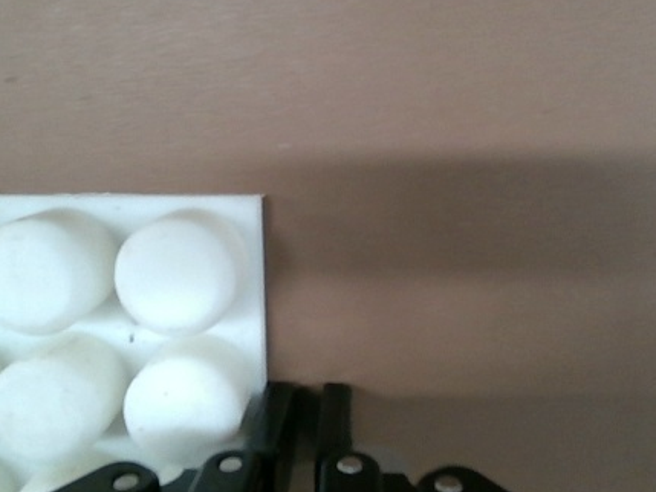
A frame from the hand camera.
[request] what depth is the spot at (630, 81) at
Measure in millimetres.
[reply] From where the picture was taken, the spot at (630, 81) is about 135 mm away.
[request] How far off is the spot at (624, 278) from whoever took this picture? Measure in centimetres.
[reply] The distance from the camera to the spot at (624, 278) is 14.5 cm.
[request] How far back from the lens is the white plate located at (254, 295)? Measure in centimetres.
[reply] The distance between the lens and the white plate located at (254, 295) is 14.4 cm.
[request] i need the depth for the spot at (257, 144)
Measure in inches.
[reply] In this image, the depth of the spot at (257, 144) is roughly 5.6 in.
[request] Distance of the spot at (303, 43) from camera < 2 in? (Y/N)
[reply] N.
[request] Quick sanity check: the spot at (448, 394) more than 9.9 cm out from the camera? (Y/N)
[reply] Y.
